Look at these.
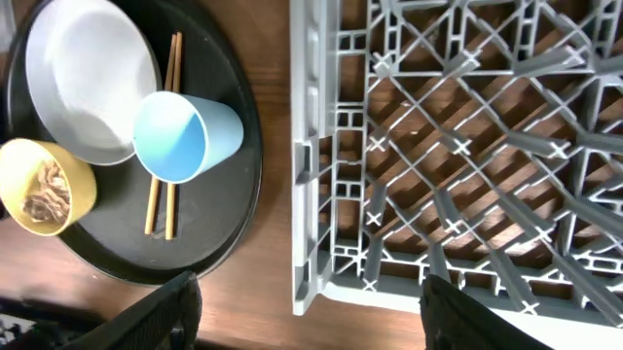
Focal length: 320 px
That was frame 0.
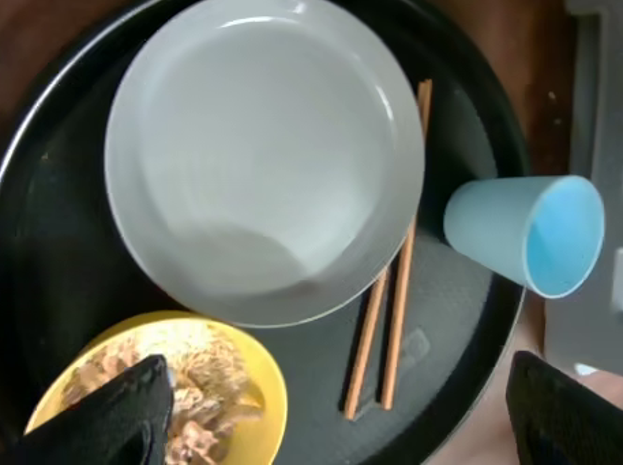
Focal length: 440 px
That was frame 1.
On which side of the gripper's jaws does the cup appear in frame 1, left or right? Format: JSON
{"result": "right"}
